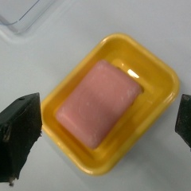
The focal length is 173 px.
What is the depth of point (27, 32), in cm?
23.4
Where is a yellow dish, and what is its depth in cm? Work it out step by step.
Pixel: (157, 81)
Edges: (61, 149), (154, 55)
Size in the image = sqrt((154 - 61)**2 + (149 - 55)**2) = 132 px
True size ~ 12.6 cm
Distance from the camera = focal length * true size / size in the image = 173 * 12.6 / 132 = 16.5 cm
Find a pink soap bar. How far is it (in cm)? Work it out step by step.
Pixel: (98, 104)
Edges: (72, 134), (123, 71)
Size in the image = sqrt((123 - 72)**2 + (134 - 71)**2) = 81 px
True size ~ 7.6 cm
Distance from the camera = focal length * true size / size in the image = 173 * 7.6 / 81 = 16.2 cm
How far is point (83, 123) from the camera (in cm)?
15.8
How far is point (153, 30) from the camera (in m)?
0.21
